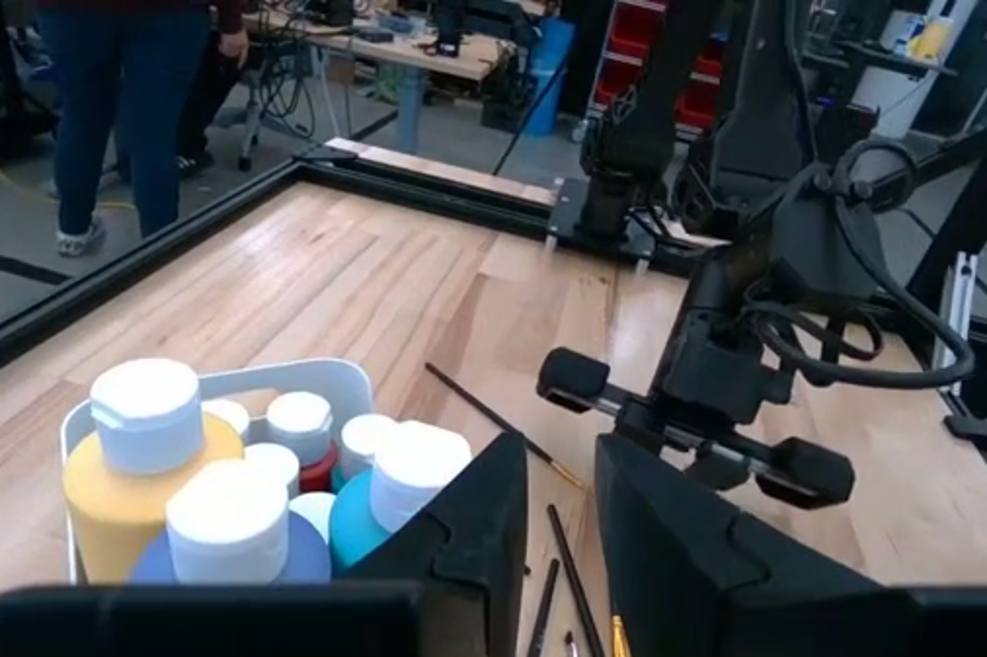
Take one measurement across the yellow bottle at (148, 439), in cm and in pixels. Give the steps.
Actual size ~ 5.1 cm
Edges: (72, 521), (198, 387)
Size in the image = sqrt((198 - 72)**2 + (521 - 387)**2) = 184 px
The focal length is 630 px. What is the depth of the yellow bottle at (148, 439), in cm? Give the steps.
Distance from the camera = focal length * actual size / size in the image = 630 * 5.1 / 184 = 17.5 cm
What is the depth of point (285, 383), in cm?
33.4
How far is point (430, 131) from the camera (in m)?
3.823
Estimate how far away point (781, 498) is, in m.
0.381
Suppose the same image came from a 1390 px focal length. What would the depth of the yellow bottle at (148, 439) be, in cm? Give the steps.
Distance from the camera = focal length * actual size / size in the image = 1390 * 5.1 / 184 = 38.5 cm
